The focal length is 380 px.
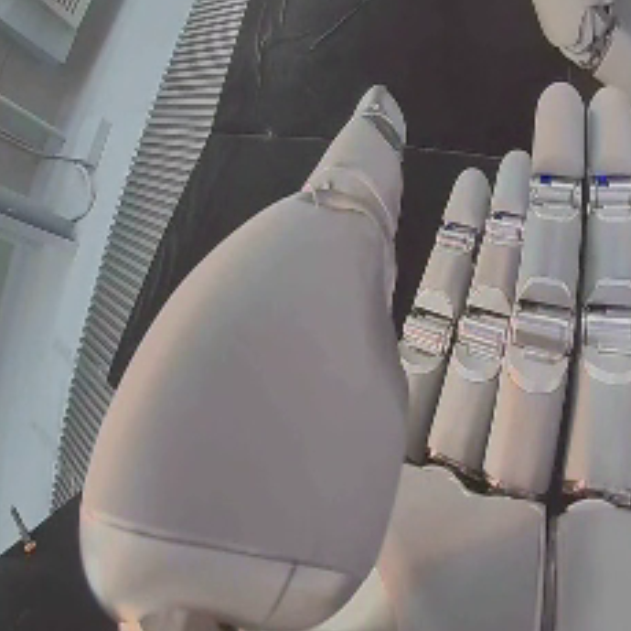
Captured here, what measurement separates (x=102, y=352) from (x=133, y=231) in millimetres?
385

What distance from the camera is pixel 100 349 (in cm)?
132.1

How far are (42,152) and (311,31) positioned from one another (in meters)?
1.835

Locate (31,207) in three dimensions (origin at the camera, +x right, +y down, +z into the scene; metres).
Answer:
(-1.489, -0.393, 1.601)

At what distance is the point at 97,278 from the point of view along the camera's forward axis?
1.382 meters

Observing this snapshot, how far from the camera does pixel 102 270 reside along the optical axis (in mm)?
1373

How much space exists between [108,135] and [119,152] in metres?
0.155

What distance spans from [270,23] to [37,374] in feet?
5.453

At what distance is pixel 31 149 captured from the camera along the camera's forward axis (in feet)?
5.810

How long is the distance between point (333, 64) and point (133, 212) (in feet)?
2.909

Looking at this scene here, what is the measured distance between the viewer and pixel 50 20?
1462 millimetres

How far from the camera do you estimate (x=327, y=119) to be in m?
0.878

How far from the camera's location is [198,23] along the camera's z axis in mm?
1278

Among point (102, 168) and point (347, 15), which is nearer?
point (347, 15)

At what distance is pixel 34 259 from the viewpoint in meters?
1.697

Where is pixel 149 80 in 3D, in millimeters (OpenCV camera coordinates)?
(-733, -780, 1388)

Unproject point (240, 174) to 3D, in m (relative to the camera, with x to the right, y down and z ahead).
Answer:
(-0.218, -0.317, 1.017)

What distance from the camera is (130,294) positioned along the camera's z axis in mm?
1262

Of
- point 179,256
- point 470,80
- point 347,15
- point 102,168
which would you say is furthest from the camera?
point 102,168

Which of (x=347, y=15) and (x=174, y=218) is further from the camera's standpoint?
(x=174, y=218)

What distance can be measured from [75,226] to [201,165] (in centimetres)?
87.7

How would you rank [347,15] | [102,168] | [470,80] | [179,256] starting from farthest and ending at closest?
[102,168] > [179,256] > [347,15] > [470,80]

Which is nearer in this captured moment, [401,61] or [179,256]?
[401,61]
